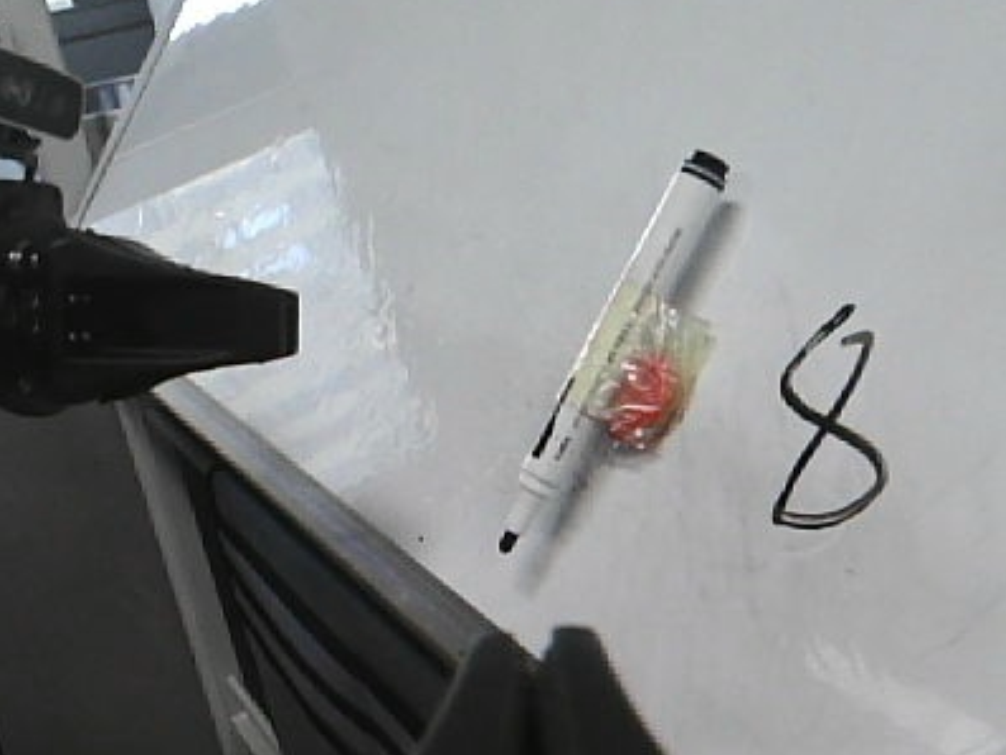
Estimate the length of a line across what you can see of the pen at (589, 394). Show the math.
Actual span: about 14.8 cm
Endpoints: (509, 550), (713, 156)
Apparent span = sqrt((713 - 509)^2 + (550 - 156)^2) = 444 px
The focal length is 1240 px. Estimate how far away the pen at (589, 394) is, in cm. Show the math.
Depth = focal length * actual span / apparent span = 1240 * 14.8 / 444 = 41.3 cm
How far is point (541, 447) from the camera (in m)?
0.417
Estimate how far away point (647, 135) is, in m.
0.442
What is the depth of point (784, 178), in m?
0.380
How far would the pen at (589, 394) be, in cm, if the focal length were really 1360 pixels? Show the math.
Depth = focal length * actual span / apparent span = 1360 * 14.8 / 444 = 45.3 cm
